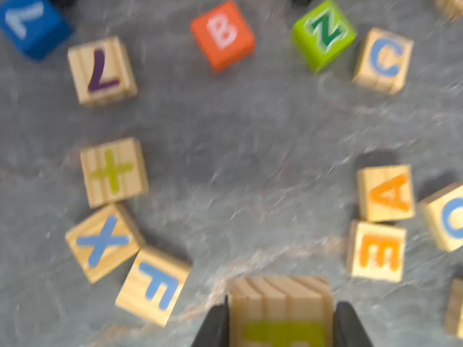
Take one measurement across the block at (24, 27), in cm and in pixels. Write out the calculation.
True size ≈ 3.0 cm
Opposite edges: (10, 40), (51, 5)
Apparent size = √((51 − 10)² + (40 − 5)²) = 54 px
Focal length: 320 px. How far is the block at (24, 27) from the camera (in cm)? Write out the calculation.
Distance = focal length × true size ÷ apparent size = 320 × 3.0 ÷ 54 = 17.8 cm
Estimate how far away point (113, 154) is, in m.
0.18
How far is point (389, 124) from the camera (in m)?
0.21
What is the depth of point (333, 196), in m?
0.20
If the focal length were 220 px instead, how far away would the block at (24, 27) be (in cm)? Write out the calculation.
Distance = focal length × true size ÷ apparent size = 220 × 3.0 ÷ 54 = 12.2 cm
